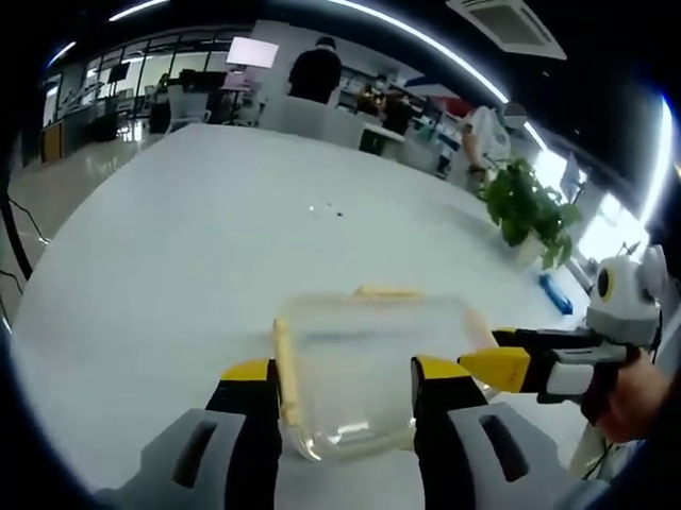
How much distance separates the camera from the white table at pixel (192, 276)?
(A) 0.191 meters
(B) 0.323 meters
A
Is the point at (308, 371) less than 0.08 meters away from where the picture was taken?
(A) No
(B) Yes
A
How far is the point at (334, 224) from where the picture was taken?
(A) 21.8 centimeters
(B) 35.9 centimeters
B
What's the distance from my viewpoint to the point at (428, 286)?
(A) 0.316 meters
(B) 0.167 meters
A
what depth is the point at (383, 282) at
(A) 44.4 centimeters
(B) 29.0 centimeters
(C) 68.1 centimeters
B
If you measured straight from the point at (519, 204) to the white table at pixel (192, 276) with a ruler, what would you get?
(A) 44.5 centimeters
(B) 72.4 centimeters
B
